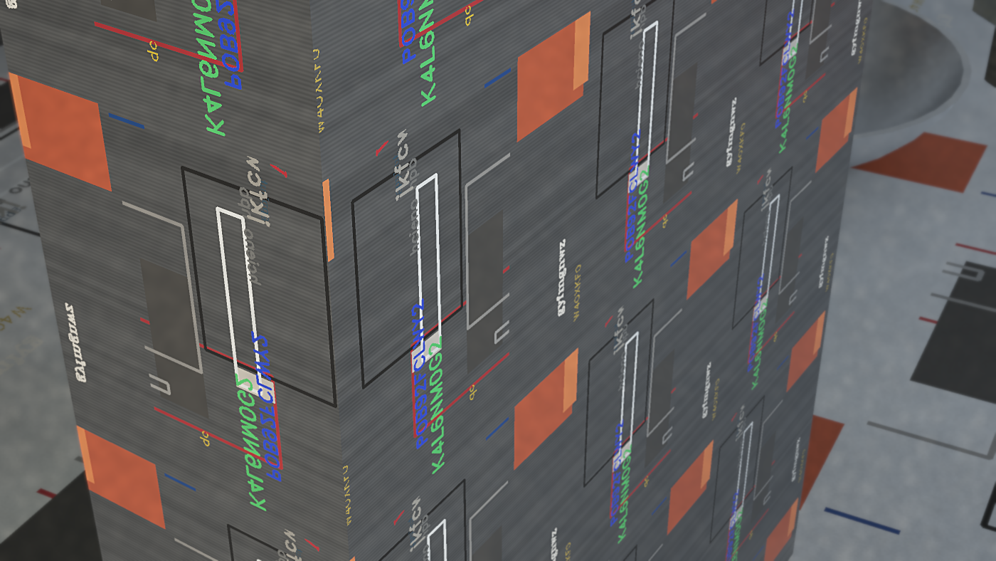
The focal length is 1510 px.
What's the depth to the spot at pixel [849, 194]? No need to be exact.
About 59cm.
How much deeper does the spot at pixel [768, 529] sit in the image than the spot at pixel [615, 331]? No need to be exact.
About 12cm.
Range to the spot at pixel [859, 127]? No need to be exact.
About 63cm.
Work out how much farther the spot at pixel [592, 468] lies from the camera than the spot at pixel [166, 344] does. No need to be exact.
About 6cm.
How far does the camera sit from the spot at pixel [263, 55]? No need to be exact.
About 17cm.
